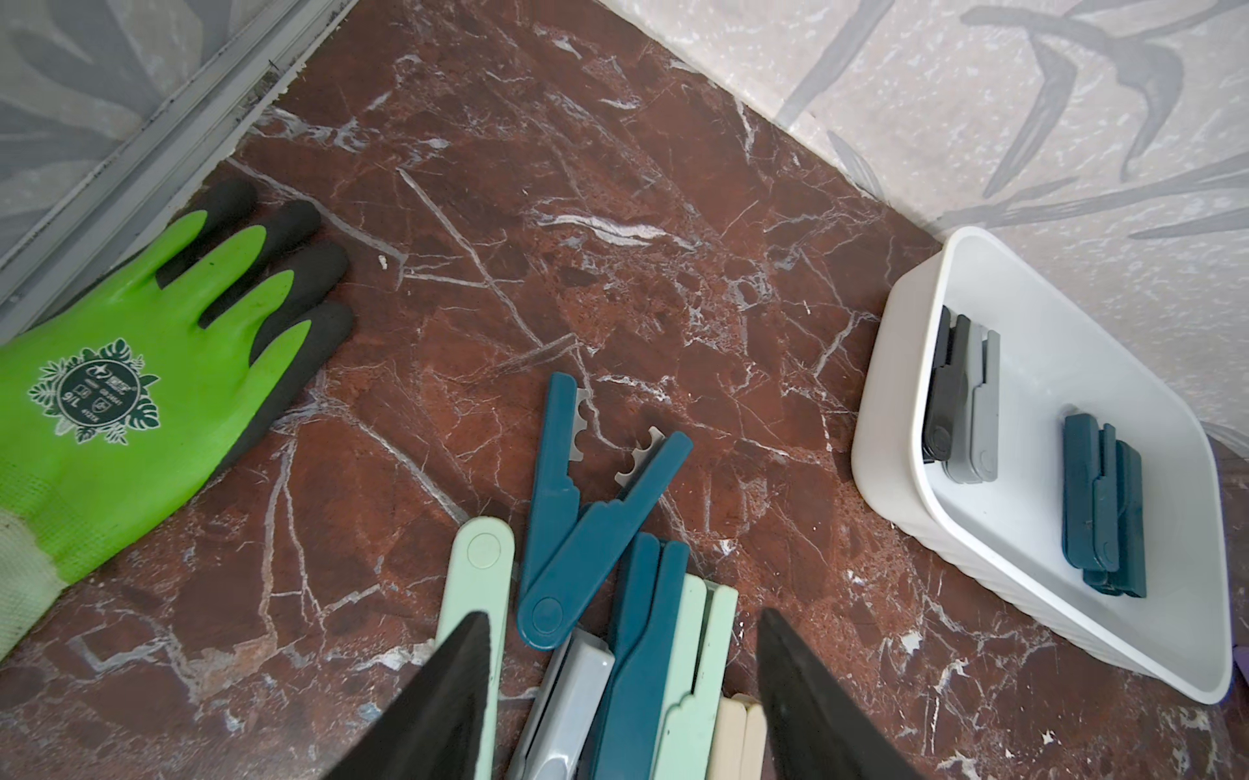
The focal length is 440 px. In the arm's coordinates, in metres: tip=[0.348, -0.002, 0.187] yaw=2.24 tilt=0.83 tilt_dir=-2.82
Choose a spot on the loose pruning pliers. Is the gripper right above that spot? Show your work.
Loose pruning pliers: at (594, 513)
Spot straight below the gripper: (520, 573)
Offset right in the image: about 0.039 m
Offset up in the image: about 0.029 m
Image right, in the arm's axes = (cos(yaw), sin(yaw)) = (cos(2.24), sin(2.24)) = (-0.620, 0.784)
Image up, in the arm's axes = (-sin(yaw), cos(yaw)) = (-0.784, -0.620)
Move = offset right * image right + offset up * image up = 0.039 * (-0.620, 0.784) + 0.029 * (-0.784, -0.620) = (-0.047, 0.013) m
Target = tip + move = (0.348, -0.002) + (-0.047, 0.013) = (0.301, 0.011) m
Distance to move = sqrt((-0.047)^2 + 0.013^2) = 0.049 m
Lined up (within 0.02 m)? 0.049 >= 0.02, so no
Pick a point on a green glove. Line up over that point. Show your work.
Green glove: at (135, 379)
Spot straight below the gripper: (520, 573)
Offset right in the image: about -0.178 m
Offset up in the image: about 0.082 m
Image right, in the arm's axes = (cos(yaw), sin(yaw)) = (cos(2.24), sin(2.24)) = (-0.620, 0.784)
Image up, in the arm's axes = (-sin(yaw), cos(yaw)) = (-0.784, -0.620)
Move = offset right * image right + offset up * image up = -0.178 * (-0.620, 0.784) + 0.082 * (-0.784, -0.620) = (0.046, -0.190) m
Target = tip + move = (0.348, -0.002) + (0.046, -0.190) = (0.394, -0.192) m
Distance to move = sqrt(0.046^2 + (-0.190)^2) = 0.195 m
Already lined up (within 0.02 m)? 0.195 >= 0.02, so no
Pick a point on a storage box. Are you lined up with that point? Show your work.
Storage box: at (885, 419)
Spot straight below the gripper: (520, 573)
Offset right in the image: about 0.249 m
Offset up in the image: about 0.092 m
Image right, in the arm's axes = (cos(yaw), sin(yaw)) = (cos(2.24), sin(2.24)) = (-0.620, 0.784)
Image up, in the arm's axes = (-sin(yaw), cos(yaw)) = (-0.784, -0.620)
Move = offset right * image right + offset up * image up = 0.249 * (-0.620, 0.784) + 0.092 * (-0.784, -0.620) = (-0.227, 0.138) m
Target = tip + move = (0.348, -0.002) + (-0.227, 0.138) = (0.121, 0.136) m
Distance to move = sqrt((-0.227)^2 + 0.138^2) = 0.266 m
Lined up (within 0.02 m)? 0.266 >= 0.02, so no
